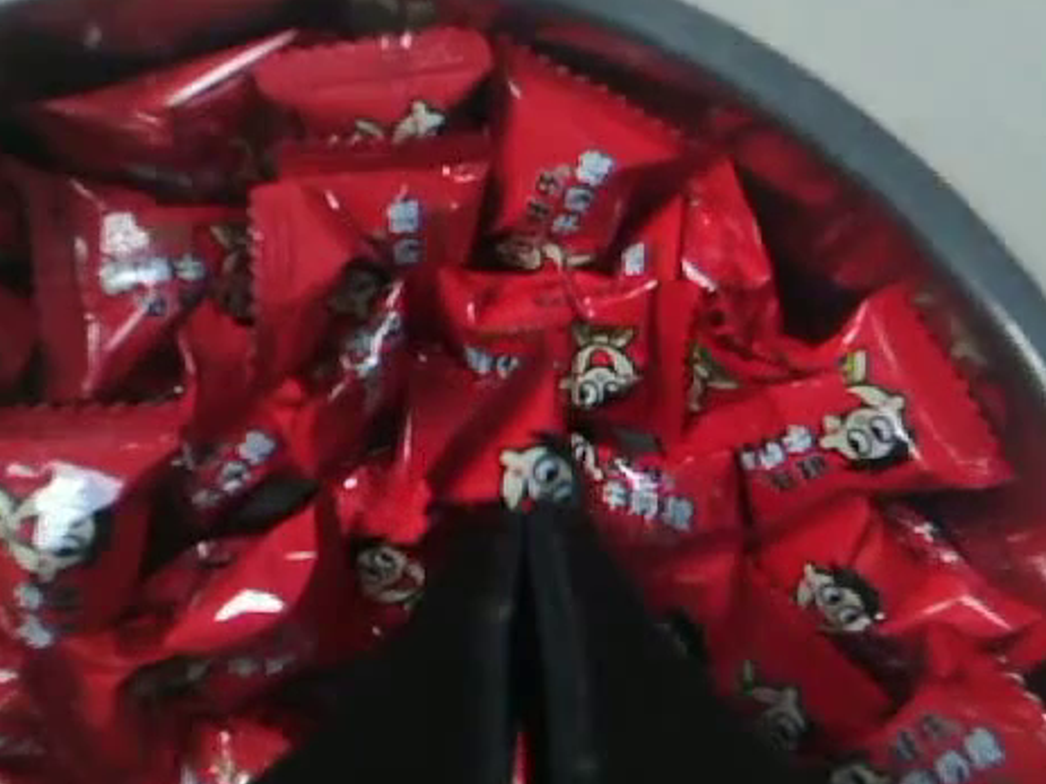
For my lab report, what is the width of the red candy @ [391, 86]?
0.013 m
